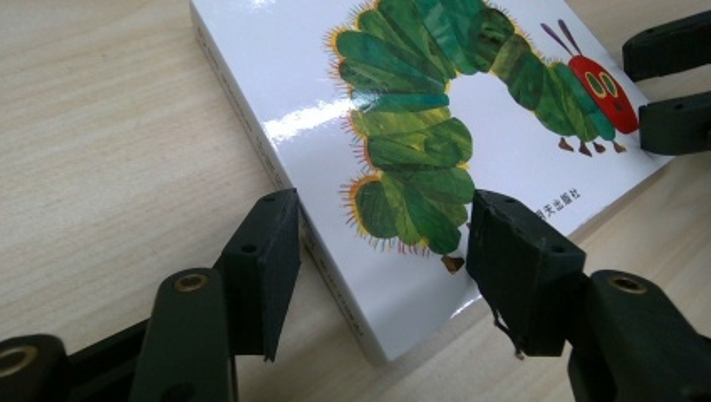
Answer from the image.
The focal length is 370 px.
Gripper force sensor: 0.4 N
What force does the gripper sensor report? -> The gripper sensor reports a force of 0.4 N.
From where this photo was taken, how far away is the spot at 354,108? [cm] Just the number. -> 10.7
please estimate depth for the spot at 262,240
[cm] Just the number. -> 7.2
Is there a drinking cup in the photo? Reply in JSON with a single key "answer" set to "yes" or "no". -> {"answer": "no"}
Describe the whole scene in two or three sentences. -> A white book with a green caterpillar with a red head on its cover lies on a pale wood-grain surface. Black gripper fingers reach in from the bottom corners, and more black gripper-like parts are visible at the upper right.
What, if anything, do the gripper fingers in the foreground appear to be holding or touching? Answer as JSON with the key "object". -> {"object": "book"}
how far away is the book at 403,126 from the camera in this shot
[cm] Just the number. -> 11.1
